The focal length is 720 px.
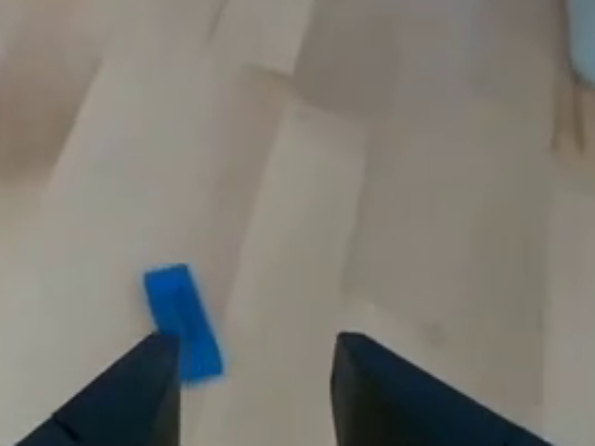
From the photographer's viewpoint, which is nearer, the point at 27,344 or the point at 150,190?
the point at 27,344

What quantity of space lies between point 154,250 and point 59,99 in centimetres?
9.3

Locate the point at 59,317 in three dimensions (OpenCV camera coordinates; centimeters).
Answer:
(-9.8, 3.9, 28.6)

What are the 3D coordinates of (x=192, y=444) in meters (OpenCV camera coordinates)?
(-0.041, 0.086, 0.276)

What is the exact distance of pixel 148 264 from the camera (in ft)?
1.008

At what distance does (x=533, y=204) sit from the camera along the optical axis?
1.240ft

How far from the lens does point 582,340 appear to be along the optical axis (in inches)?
13.60

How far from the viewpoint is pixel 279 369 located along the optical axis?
11.82 inches

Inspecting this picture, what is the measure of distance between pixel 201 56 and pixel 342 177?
96mm

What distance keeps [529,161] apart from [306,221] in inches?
5.07

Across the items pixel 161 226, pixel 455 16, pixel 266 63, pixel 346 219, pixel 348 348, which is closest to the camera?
pixel 348 348

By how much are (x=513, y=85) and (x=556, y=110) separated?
26 millimetres

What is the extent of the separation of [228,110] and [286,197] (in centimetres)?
5.5

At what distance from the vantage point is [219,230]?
32.4 cm

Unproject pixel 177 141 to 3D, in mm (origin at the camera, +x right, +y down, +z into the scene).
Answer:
(-58, -39, 343)

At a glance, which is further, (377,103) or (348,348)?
(377,103)

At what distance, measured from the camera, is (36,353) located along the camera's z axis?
276 mm

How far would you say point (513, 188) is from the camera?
380 mm

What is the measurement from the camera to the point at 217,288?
1.019ft

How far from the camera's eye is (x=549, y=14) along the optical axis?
452mm

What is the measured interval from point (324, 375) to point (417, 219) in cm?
9.5

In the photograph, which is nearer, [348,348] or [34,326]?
[348,348]

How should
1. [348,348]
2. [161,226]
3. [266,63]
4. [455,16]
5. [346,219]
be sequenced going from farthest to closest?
[455,16]
[266,63]
[346,219]
[161,226]
[348,348]
